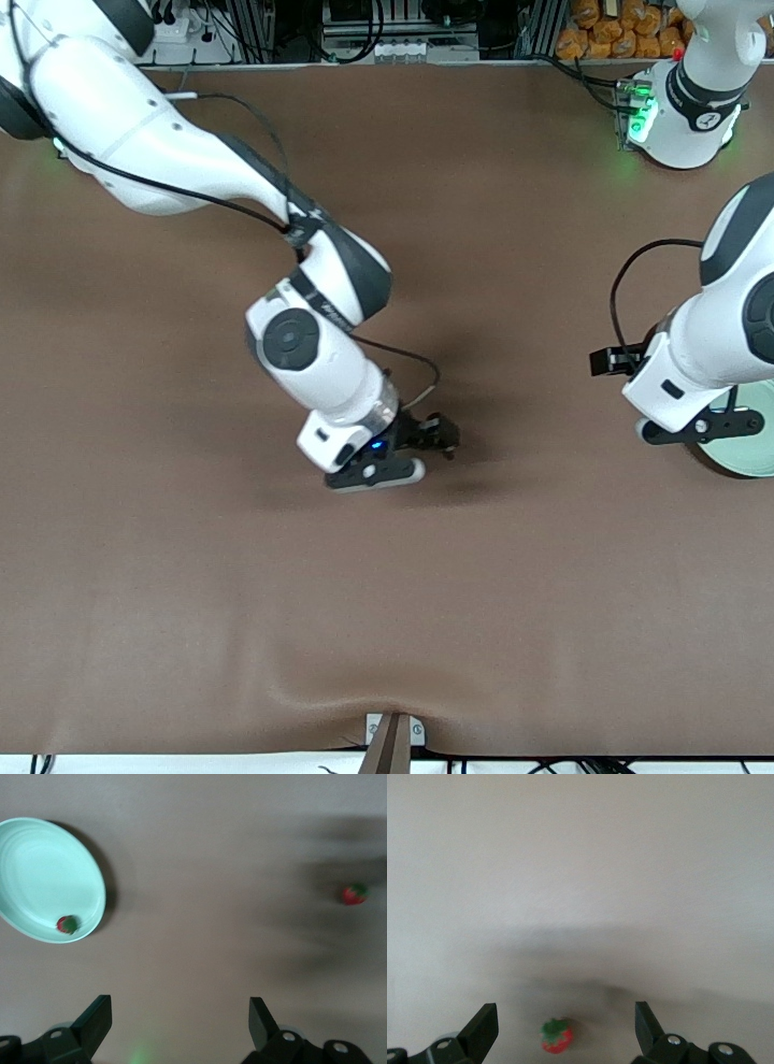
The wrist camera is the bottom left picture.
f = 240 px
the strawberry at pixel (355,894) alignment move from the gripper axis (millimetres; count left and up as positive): -242, 86
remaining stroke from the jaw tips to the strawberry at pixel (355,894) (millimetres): 182
